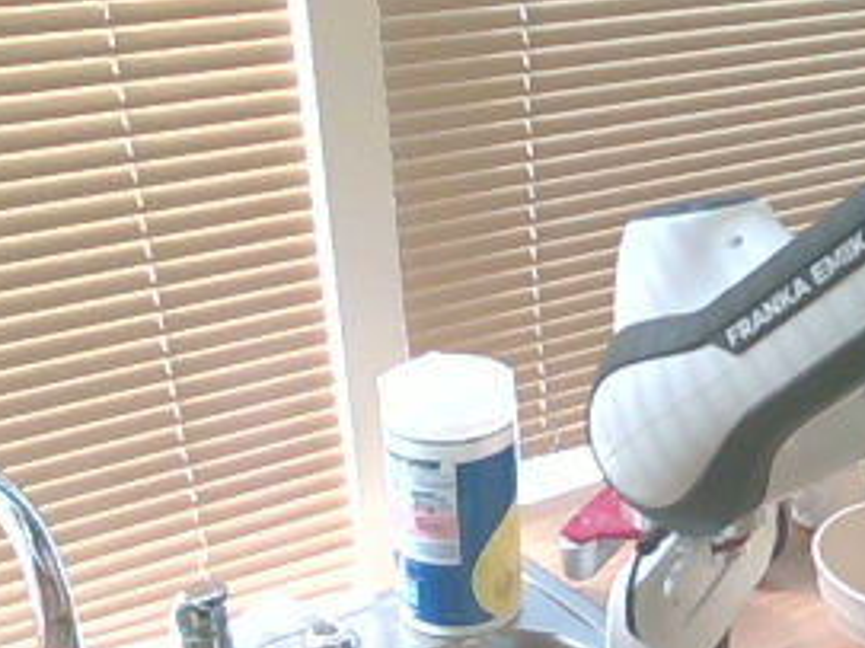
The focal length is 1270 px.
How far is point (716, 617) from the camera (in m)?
0.74
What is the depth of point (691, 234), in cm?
64.2
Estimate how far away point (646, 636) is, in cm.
66.1
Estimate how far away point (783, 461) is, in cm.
54.9
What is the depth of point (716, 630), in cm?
73.8
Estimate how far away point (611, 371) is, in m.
0.57
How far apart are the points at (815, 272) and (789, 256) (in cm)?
1.5
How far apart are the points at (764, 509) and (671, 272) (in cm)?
14.2
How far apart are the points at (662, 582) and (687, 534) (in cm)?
10.0
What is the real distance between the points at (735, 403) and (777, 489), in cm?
6.1
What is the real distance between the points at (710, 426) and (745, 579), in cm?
27.1
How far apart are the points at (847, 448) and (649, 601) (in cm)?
13.6
